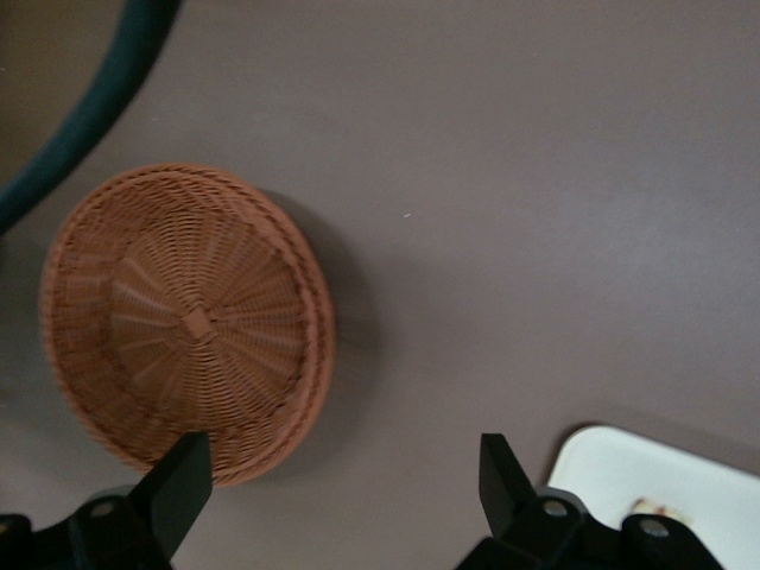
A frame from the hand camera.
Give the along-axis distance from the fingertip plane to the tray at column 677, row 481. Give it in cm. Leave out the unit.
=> 19.8
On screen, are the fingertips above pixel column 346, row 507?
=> Yes
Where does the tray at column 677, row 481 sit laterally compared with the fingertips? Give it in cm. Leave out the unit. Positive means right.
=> +26.0
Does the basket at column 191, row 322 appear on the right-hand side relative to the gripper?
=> No
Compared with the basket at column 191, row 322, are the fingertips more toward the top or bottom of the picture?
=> Bottom
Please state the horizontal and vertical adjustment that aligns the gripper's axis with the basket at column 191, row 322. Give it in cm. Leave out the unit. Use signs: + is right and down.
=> [-17.2, +2.5]
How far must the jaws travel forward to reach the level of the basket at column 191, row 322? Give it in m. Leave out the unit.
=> 0.282
